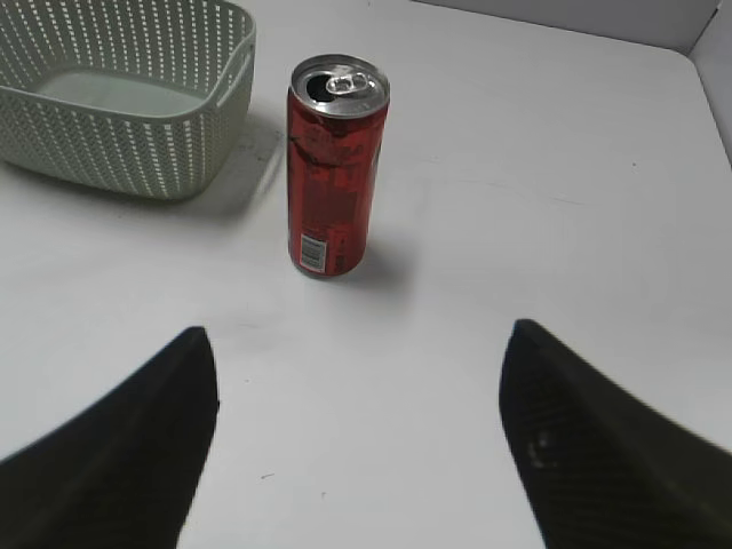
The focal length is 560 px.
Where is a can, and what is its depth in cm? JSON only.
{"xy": [339, 92], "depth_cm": 29.8}
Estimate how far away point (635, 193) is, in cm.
49.2
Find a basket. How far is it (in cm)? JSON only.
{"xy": [126, 94], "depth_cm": 51.0}
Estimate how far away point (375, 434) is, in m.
0.330
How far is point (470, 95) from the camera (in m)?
0.571
